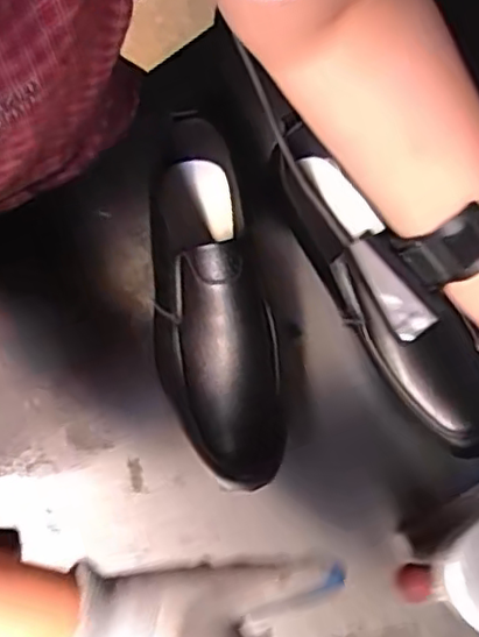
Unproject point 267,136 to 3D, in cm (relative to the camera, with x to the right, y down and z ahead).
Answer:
(2.4, -15.6, 62.0)

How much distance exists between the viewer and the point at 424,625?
21.14 inches

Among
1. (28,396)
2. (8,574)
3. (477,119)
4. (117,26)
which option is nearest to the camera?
(8,574)

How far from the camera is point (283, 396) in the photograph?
1.883 feet

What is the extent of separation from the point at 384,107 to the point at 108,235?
29.9 centimetres

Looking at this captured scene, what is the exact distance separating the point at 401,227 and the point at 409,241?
0.011 metres

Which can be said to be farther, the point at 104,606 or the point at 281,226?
the point at 281,226

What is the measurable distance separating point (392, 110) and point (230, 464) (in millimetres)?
277

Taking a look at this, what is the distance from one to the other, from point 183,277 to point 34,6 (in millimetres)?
278

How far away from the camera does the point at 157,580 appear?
33.1cm

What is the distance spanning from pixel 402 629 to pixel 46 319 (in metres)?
0.381

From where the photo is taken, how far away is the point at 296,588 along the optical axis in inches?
13.31

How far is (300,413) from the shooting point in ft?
1.867

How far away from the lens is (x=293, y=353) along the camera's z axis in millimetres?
585

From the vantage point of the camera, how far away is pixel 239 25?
39.1 cm

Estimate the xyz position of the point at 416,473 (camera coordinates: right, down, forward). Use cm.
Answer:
(14.3, 12.5, 57.5)

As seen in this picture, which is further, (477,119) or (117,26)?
(477,119)

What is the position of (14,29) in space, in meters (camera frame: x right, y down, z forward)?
(-0.085, -0.109, 0.273)

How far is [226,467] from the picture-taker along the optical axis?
531 mm

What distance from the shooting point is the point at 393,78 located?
1.280 ft

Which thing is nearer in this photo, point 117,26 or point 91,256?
point 117,26

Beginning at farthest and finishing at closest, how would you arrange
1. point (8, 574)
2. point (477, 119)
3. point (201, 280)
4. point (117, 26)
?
point (201, 280)
point (477, 119)
point (117, 26)
point (8, 574)

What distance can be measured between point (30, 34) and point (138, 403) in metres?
0.355
